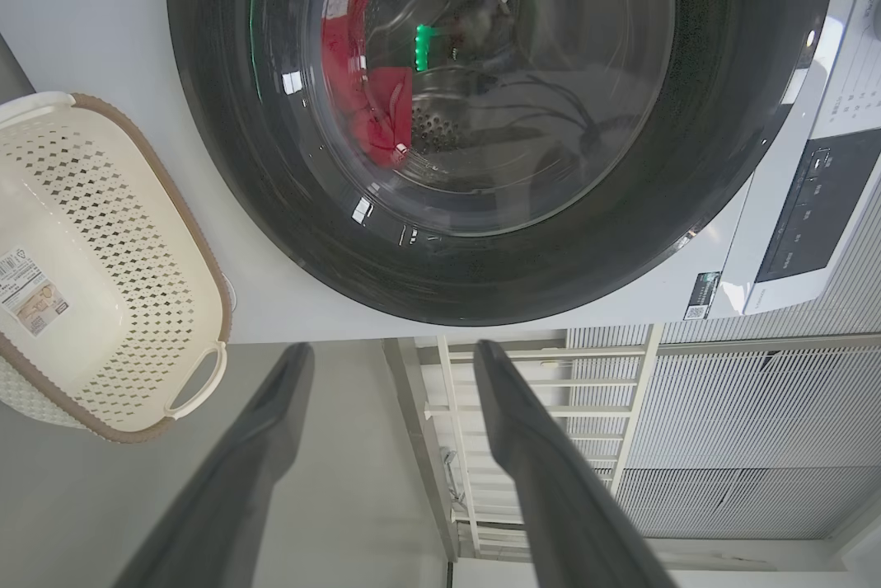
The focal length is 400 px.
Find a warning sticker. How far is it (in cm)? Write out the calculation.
Location: (13, 279)
Edges: (5, 308), (44, 274)
Apparent span = √((44 - 5)² + (308 - 274)²) = 52 px
Physical span ≈ 4.8 cm
Depth = focal length × physical span / apparent span = 400 × 4.8 / 52 = 36.9 cm
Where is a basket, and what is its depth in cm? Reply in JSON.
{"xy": [42, 265], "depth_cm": 40.8}
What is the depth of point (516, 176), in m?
0.399
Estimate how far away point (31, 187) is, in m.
0.397
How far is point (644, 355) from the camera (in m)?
1.396
